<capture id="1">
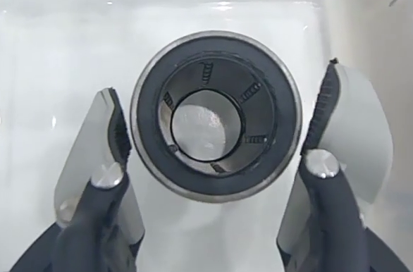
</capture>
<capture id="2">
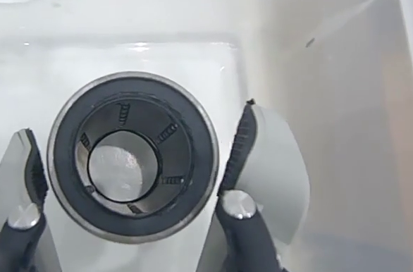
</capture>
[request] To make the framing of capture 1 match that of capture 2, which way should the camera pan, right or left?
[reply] Right.
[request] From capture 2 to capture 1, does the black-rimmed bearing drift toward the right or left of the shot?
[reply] Right.
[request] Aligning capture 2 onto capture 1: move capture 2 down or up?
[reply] Up.
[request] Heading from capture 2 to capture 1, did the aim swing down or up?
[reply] Down.
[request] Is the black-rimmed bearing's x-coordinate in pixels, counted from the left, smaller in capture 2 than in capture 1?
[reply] Yes.
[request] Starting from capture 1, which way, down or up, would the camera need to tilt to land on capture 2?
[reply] Up.
